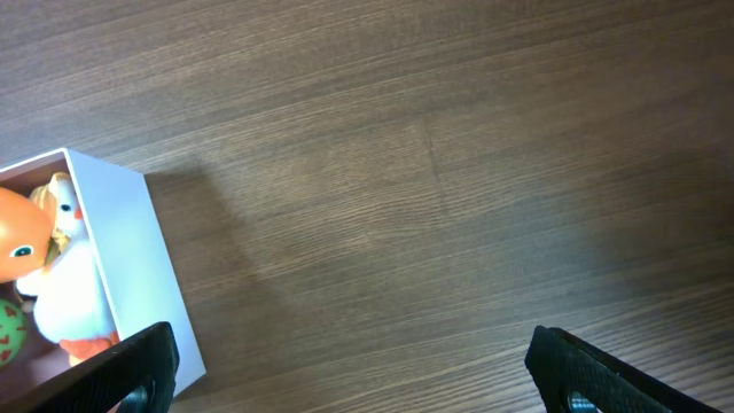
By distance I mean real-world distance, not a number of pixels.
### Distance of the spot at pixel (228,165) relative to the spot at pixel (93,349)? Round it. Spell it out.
seven inches

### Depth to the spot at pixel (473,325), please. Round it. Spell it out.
thirteen inches

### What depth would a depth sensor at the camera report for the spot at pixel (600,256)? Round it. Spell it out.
thirteen inches

